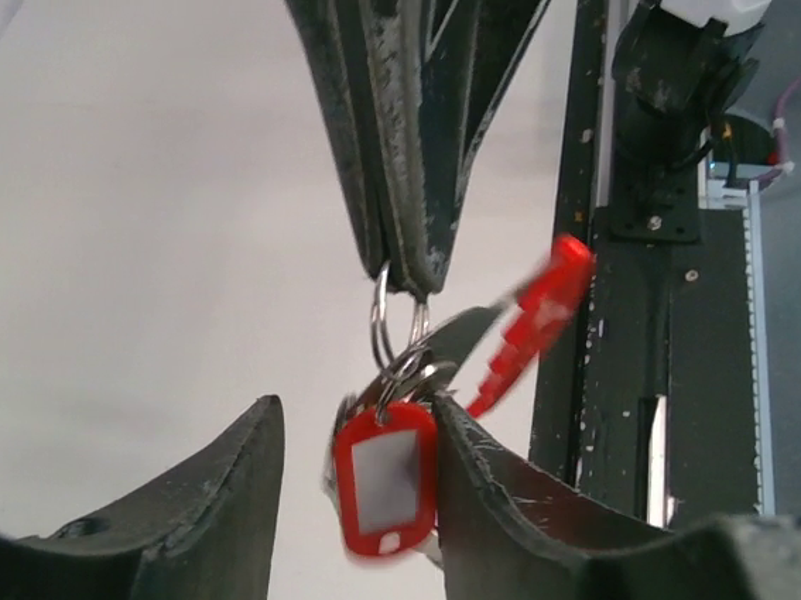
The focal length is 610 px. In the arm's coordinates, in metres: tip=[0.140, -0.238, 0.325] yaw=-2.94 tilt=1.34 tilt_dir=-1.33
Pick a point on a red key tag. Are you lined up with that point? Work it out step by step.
Red key tag: at (386, 449)
Spot straight below the gripper: (434, 552)
Offset right in the image ~ 0.010 m, after correcting for the viewing angle (in raw pixels, the point is left of the landing spot)
Offset up in the image ~ -0.015 m, after correcting for the viewing angle (in raw pixels, the point is above the landing spot)
Image right, in the arm's axes = (cos(yaw), sin(yaw)) = (cos(-2.94), sin(-2.94)) = (-0.980, -0.200)
Image up, in the arm's axes = (-sin(yaw), cos(yaw)) = (0.200, -0.980)
Move = offset right * image right + offset up * image up = 0.010 * (-0.980, -0.200) + (-0.015) * (0.200, -0.980) = (-0.013, 0.013) m
Goal = tip + move = (0.140, -0.238) + (-0.013, 0.013) = (0.127, -0.225) m
Length of the move = sqrt((-0.013)**2 + 0.013**2) = 0.018 m
Lined up (within 0.02 m)? 0.018 < 0.02, so yes
